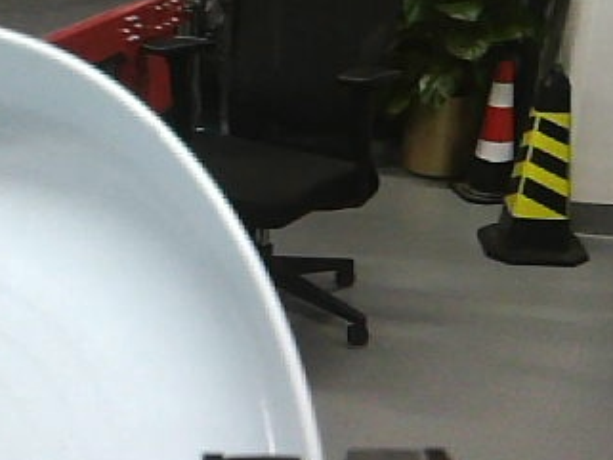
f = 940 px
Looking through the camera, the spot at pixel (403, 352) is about 7.6 feet away.
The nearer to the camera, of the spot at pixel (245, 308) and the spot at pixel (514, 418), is the spot at pixel (245, 308).
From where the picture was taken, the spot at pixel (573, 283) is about 9.0 feet away.
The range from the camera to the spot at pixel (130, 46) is 8.1 feet.
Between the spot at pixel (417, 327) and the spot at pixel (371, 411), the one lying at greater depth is the spot at pixel (417, 327).
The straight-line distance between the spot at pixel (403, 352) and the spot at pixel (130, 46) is 3.5 feet.
